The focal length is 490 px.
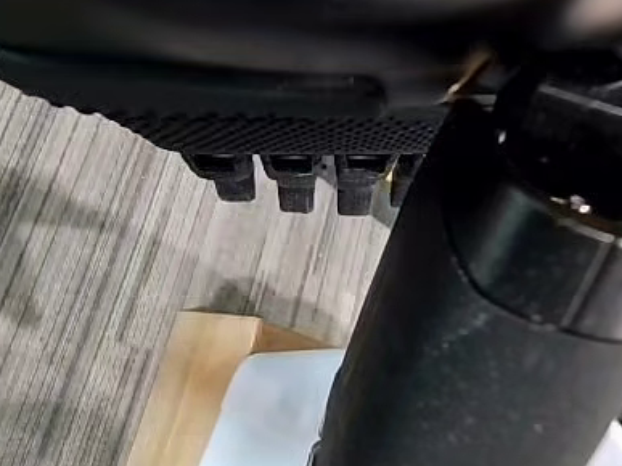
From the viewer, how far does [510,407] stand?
72 mm

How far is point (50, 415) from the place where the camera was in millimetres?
545

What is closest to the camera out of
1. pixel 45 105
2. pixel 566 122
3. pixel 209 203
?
pixel 566 122

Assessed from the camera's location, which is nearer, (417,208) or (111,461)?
(417,208)

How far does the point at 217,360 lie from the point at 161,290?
0.119 metres

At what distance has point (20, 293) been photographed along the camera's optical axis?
1.748 feet

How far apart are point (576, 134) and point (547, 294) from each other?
22mm

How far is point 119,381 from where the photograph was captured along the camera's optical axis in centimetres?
59.1

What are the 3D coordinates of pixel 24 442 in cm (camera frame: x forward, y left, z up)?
(53.0, 30.1, -22.1)

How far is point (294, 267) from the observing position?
78.3cm

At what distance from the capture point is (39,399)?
21.22 inches

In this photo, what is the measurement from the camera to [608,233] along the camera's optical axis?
0.193 ft

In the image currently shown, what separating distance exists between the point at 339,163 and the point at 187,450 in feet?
1.692

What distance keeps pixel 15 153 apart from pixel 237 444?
15.09 inches

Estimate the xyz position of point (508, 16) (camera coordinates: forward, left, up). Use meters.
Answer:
(0.051, -0.021, 0.023)

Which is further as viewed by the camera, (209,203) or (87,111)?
(209,203)

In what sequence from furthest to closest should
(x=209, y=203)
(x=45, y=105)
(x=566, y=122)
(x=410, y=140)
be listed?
(x=209, y=203)
(x=45, y=105)
(x=410, y=140)
(x=566, y=122)

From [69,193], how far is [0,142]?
8.1 centimetres

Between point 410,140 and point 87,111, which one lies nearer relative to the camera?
point 87,111

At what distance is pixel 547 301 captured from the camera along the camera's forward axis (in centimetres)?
6.3

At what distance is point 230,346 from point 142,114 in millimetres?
529

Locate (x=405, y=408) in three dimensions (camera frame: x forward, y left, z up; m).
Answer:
(0.079, -0.016, -0.029)

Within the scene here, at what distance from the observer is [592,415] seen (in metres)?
0.071
